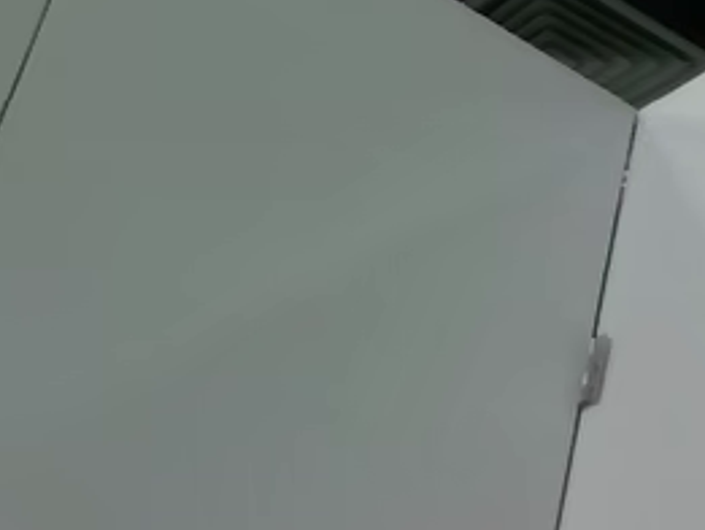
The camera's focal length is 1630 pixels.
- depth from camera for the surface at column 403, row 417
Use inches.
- 36.2in
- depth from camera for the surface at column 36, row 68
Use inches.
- 33.1in
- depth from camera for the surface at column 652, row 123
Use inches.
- 41.4in
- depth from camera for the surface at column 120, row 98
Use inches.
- 34.0in
